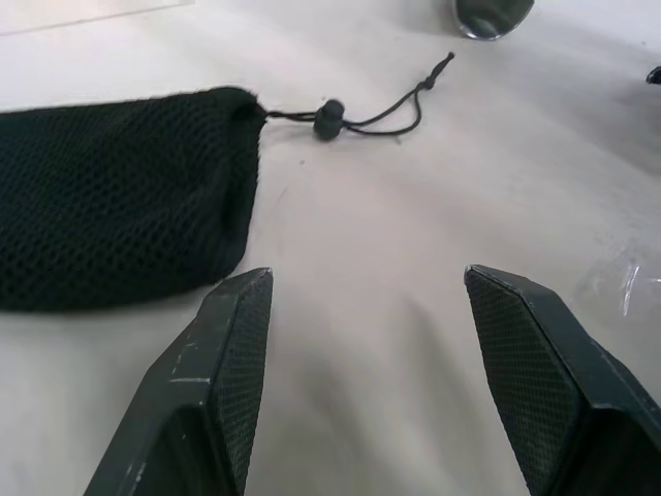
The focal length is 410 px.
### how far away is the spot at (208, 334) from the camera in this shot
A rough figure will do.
Roughly 7cm.

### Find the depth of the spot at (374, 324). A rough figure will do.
The depth is 12cm.

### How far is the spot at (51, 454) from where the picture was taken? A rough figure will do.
Somewhere near 9cm.

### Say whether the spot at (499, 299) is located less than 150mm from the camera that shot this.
yes

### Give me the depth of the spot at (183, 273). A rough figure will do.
The depth is 12cm.

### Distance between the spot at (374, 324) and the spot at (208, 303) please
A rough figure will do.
approx 6cm

